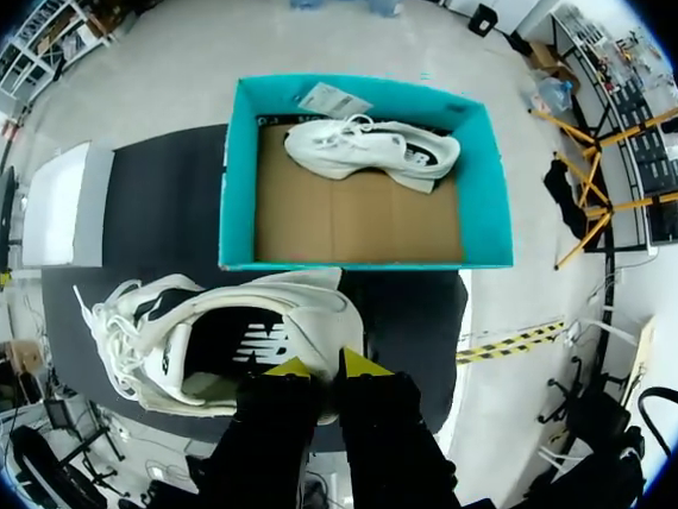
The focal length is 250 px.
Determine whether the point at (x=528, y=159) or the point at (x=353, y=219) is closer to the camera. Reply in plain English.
It looks like the point at (x=353, y=219) is nearer.
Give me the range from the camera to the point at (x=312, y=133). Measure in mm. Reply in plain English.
I'd estimate 375 millimetres.
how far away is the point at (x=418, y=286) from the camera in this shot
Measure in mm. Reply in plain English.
Its depth is about 455 millimetres.
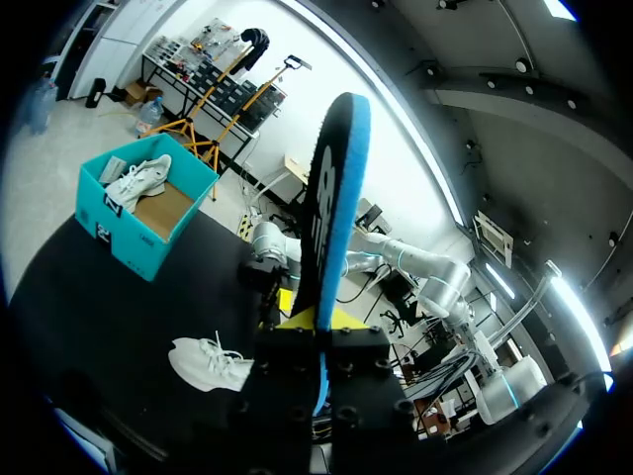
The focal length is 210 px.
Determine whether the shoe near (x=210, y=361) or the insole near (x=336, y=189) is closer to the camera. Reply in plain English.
It looks like the insole is nearer.
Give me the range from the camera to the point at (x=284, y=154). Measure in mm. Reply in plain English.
I'd estimate 3122 millimetres.
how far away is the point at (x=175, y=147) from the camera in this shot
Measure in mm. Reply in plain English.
Its depth is about 543 millimetres.
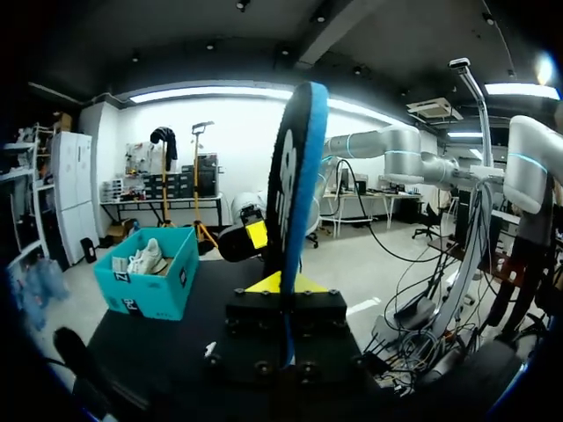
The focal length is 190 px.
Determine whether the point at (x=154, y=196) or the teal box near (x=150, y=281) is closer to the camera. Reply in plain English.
It looks like the teal box near (x=150, y=281) is nearer.
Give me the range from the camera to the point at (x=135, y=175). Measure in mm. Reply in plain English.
I'd estimate 2765 millimetres.
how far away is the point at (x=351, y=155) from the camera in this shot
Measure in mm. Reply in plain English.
Its depth is about 645 millimetres.
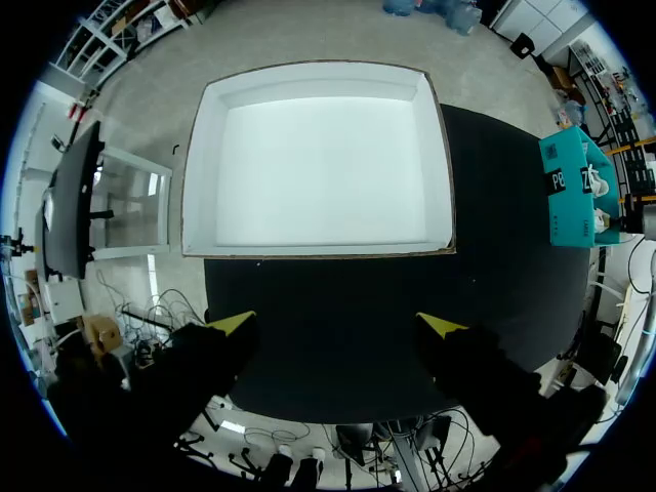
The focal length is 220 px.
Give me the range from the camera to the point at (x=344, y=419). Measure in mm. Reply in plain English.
I'd estimate 366 millimetres.
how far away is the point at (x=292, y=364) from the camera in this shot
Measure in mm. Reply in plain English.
Its depth is about 362 millimetres.
